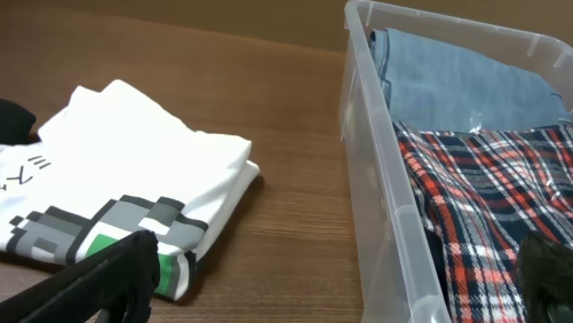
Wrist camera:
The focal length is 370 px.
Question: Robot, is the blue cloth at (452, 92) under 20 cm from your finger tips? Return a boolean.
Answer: false

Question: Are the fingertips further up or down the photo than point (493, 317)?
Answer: up

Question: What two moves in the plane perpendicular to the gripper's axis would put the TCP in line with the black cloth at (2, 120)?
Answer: 27.3 cm to the left, then 6.1 cm down

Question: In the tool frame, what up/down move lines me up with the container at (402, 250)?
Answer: 3.8 cm down

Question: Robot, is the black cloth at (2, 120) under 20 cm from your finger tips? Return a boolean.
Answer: false

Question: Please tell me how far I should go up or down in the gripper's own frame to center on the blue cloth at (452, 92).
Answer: 6.9 cm down

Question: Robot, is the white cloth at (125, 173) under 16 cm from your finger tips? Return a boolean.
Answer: false

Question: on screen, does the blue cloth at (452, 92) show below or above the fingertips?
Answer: above

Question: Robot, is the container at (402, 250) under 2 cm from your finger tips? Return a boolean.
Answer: false

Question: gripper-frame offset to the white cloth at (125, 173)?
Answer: 16.0 cm to the left, then 8.6 cm down, then 15.7 cm forward

